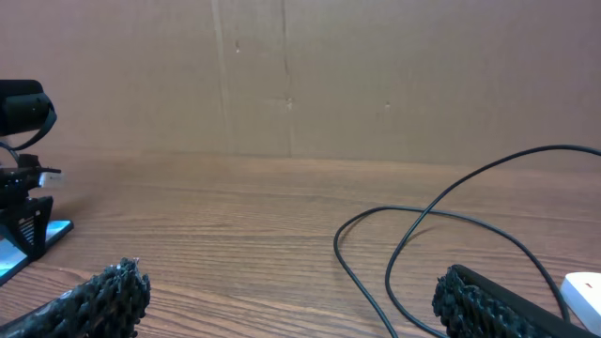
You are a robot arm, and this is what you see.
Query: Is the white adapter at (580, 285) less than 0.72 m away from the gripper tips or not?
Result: Yes
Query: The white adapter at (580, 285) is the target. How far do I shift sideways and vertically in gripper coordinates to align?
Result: Right: 0.262 m, down: 0.146 m
